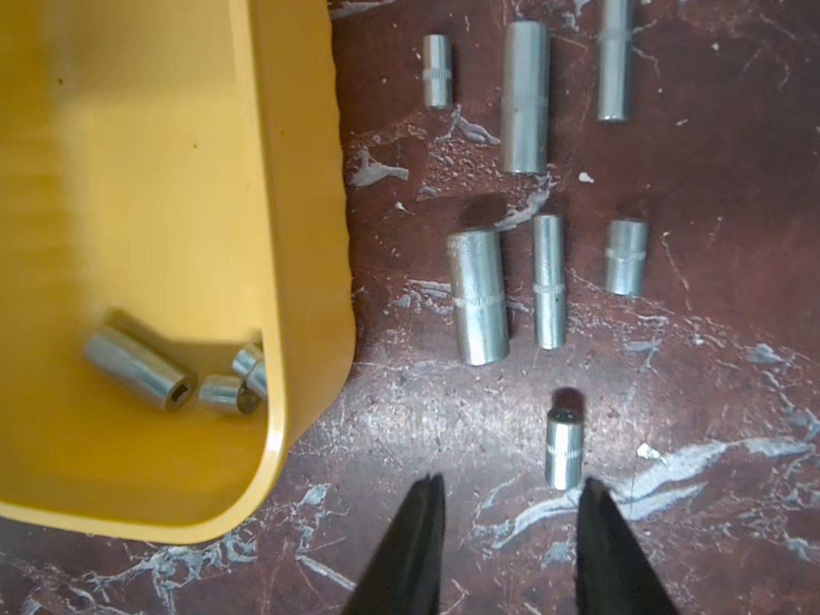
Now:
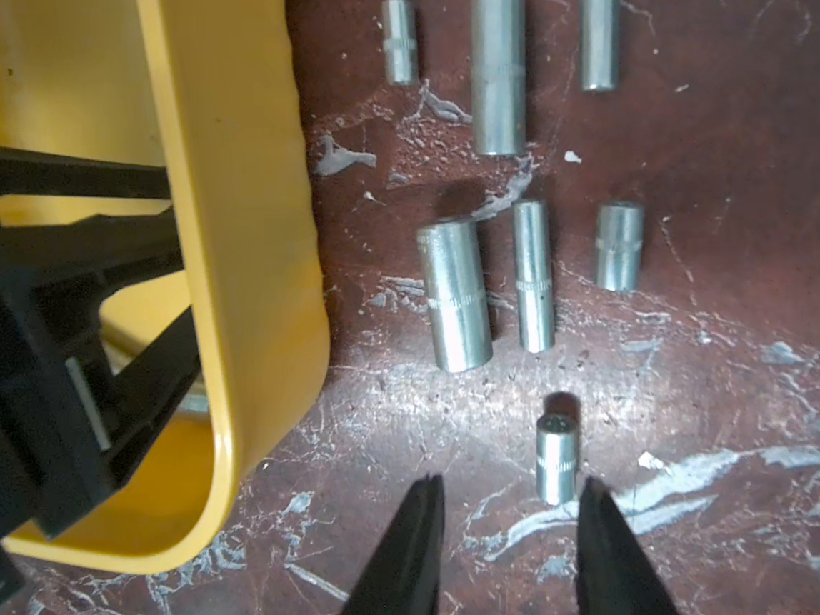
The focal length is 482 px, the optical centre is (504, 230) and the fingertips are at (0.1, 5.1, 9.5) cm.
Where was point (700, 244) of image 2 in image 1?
[695, 256]
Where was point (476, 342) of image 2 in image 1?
[495, 339]
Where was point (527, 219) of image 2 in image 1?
[545, 230]
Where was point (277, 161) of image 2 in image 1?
[321, 171]
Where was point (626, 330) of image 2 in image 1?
[629, 331]
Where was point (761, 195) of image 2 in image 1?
[747, 215]
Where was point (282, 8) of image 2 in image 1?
[330, 36]
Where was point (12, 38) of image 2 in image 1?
[65, 50]
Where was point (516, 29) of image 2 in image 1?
[542, 66]
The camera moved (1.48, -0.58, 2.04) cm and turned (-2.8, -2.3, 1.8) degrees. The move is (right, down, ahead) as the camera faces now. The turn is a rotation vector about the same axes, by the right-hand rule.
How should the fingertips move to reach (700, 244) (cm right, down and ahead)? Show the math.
Match in image 1: (695, 256)
Lens distortion: small
Without the rotation = (695, 256) rotated by (2.8, 2.3, -1.8) degrees = (718, 226)
Shift in x = 718 - 700 = 18 px
Pixels from centre = 718 - 504 = 214 px
Depth = (focal length * move right - pixels from centre * move ahead) / shift = (482 * 1.48 - 214 * 2.04) / 18 = (713.36 - 436.56) / 18 = 276.8 / 18 = 15.4 cm
Right of the camera = (x - centre x) * depth / focal length = (700 - 504) * 15.4 / 482 = 6.3 cm
Down from the camera = (y - centre y) * depth / focal length = (244 - 230) * 15.4 / 482 = 0.4 cm
Offset = (right, down, depth) - fingertips = (6.3, 0.4, 15.4) - (0.1, 5.1, 9.5) = (6.2, -4.7, 5.9) cm
Between the fingers? no
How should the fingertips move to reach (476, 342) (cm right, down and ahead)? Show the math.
Match in image 1: (495, 339)
Lens distortion: small
Without the rotation = (495, 339) rotated by (2.8, 2.3, -1.8) degrees = (517, 314)
Shift in x = 517 - 476 = 41 px
Pixels from centre = 517 - 504 = 13 px
Depth = (focal length * move right - pixels from centre * move ahead) / shift = (482 * 1.48 - 13 * 2.04) / 41 = (713.36 - 26.52) / 41 = 686.84 / 41 = 16.8 cm
Right of the camera: about -1.0 cm
Down from the camera: about 3.6 cm
Offset = (right, down, depth) - fingertips = (-1.0, 3.6, 16.8) - (0.1, 5.1, 9.5) = (-1.1, -1.5, 7.3) cm
Between the fingers? no
